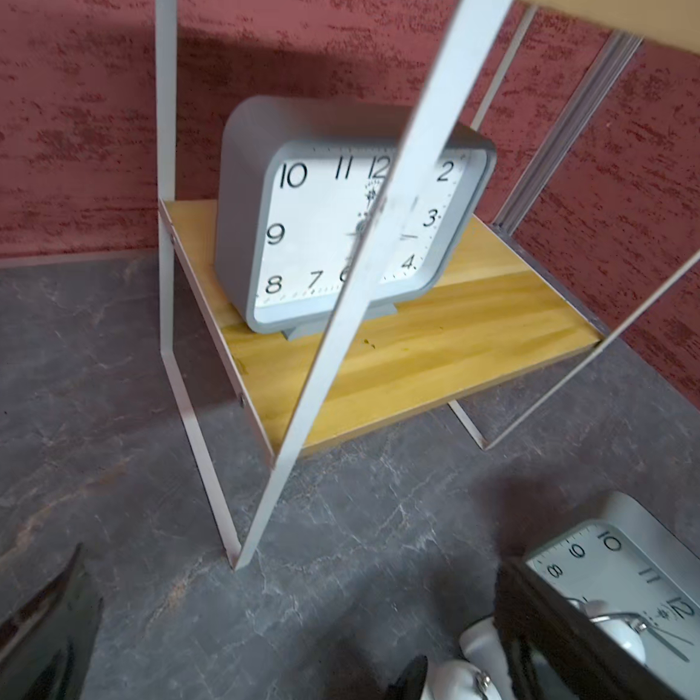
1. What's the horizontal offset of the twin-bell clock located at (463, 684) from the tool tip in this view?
Approximately 8.5cm to the right.
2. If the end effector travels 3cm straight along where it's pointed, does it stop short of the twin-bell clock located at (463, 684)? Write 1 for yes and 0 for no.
1
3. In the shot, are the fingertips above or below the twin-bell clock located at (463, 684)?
The fingertips appear above the twin-bell clock located at (463, 684) in the shot.
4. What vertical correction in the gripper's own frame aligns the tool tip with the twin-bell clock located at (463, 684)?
Move 14.4cm down.
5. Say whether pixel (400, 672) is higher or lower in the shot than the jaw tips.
Pixel (400, 672) is lower in the shot.
